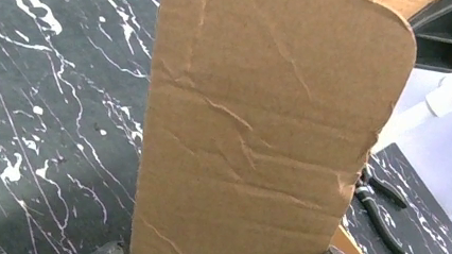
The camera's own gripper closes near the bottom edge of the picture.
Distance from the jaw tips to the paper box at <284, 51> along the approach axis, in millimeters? 13 millimeters.
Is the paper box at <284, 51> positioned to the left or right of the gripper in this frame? Right.
